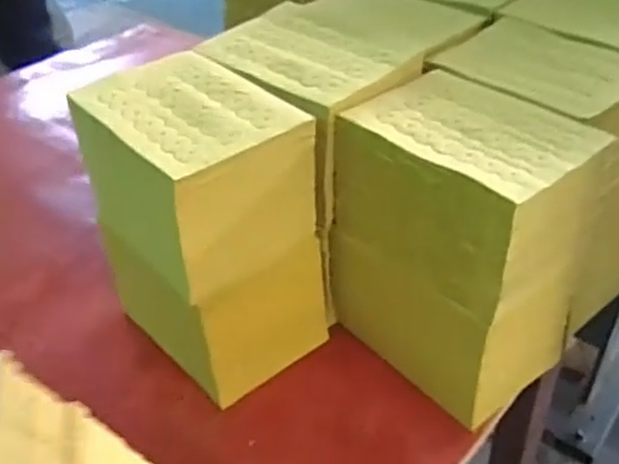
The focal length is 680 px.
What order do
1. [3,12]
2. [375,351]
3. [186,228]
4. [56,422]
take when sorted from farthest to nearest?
[3,12] → [375,351] → [186,228] → [56,422]

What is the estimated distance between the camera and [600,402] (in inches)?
51.36

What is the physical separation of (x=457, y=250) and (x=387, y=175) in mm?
73

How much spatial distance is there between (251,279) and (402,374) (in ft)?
0.50

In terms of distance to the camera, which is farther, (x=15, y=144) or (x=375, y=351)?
(x=15, y=144)

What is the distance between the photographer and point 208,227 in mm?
472

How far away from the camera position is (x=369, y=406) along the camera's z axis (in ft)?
1.78

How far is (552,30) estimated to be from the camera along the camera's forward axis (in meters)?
0.60

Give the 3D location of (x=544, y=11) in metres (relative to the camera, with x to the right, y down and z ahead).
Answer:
(0.220, -0.206, 0.633)

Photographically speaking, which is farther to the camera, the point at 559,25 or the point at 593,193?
the point at 559,25

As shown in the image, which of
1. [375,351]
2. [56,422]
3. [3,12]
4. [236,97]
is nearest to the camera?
[56,422]

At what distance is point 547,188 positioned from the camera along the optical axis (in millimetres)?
427

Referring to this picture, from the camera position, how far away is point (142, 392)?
22.16 inches

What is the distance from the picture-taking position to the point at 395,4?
64.4cm

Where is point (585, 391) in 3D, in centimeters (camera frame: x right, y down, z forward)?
(53.7, 31.1, 131.7)

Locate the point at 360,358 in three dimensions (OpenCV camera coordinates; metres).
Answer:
(0.043, 0.108, 0.583)

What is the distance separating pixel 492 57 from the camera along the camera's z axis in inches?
22.47

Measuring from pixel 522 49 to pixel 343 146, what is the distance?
0.20 meters

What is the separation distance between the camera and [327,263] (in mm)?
586

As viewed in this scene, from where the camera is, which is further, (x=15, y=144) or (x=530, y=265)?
(x=15, y=144)

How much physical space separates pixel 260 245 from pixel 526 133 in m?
0.21

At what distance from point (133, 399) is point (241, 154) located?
9.13 inches

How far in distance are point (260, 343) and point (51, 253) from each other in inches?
11.81
